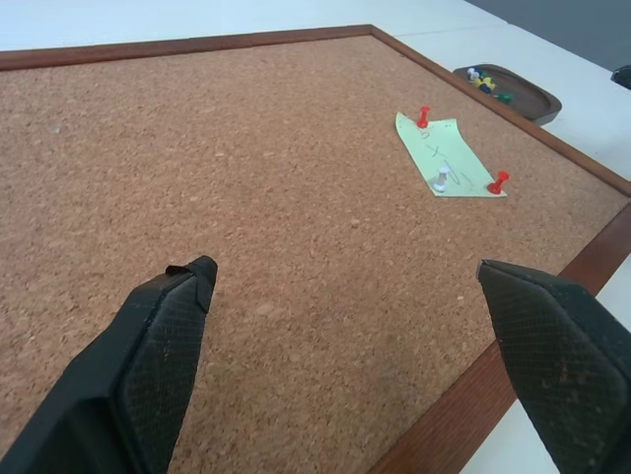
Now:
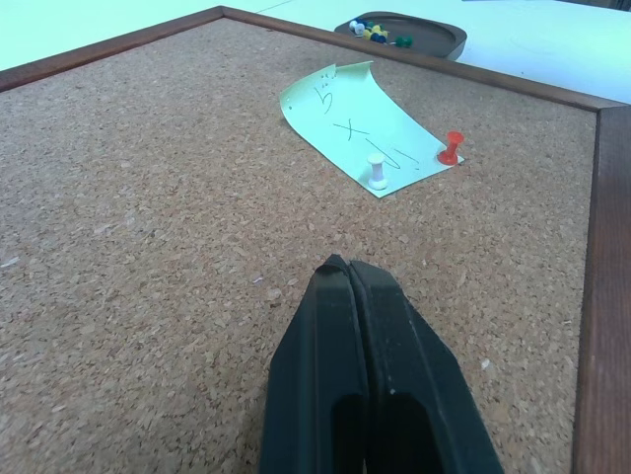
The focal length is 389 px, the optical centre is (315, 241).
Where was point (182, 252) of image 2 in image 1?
[310, 182]
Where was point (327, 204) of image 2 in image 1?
[402, 188]
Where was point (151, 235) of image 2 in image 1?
[294, 167]
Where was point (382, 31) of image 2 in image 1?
[491, 83]
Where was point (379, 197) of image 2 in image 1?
[436, 195]
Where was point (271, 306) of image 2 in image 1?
[352, 226]
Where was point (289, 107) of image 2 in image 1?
[399, 119]
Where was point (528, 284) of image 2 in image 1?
hidden
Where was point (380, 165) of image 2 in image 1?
[444, 174]
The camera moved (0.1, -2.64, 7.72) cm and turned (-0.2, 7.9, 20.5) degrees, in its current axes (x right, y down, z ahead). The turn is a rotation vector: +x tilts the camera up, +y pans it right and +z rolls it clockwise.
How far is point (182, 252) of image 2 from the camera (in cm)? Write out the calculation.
Match in image 1: (310, 182)
Lens distortion: small
Corrected for the turn = (310, 182) rotated by (0.2, -7.9, -20.5) degrees = (236, 195)
Shift in y = 195 − 252 = -57 px
Pixels from centre = 195 − 241 = -46 px
Depth = (focal length × move down − pixels from centre × move ahead) ÷ shift = (389 × (-2.64) − (-46) × 7.72) ÷ (-57) = (-1026.96 − (-355.12)) ÷ (-57) = -671.84 ÷ (-57) = 11.8 cm
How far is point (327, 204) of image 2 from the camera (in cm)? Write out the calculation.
Match in image 1: (402, 188)
Lens distortion: small
Corrected for the turn = (402, 188) rotated by (0.2, -7.9, -20.5) degrees = (324, 170)
Shift in y = 170 − 204 = -34 px
Pixels from centre = 170 − 241 = -71 px
Depth = (focal length × move down − pixels from centre × move ahead) ÷ shift = (389 × (-2.64) − (-71) × 7.72) ÷ (-34) = (-1026.96 − (-548.12)) ÷ (-34) = -478.84 ÷ (-34) = 14.1 cm
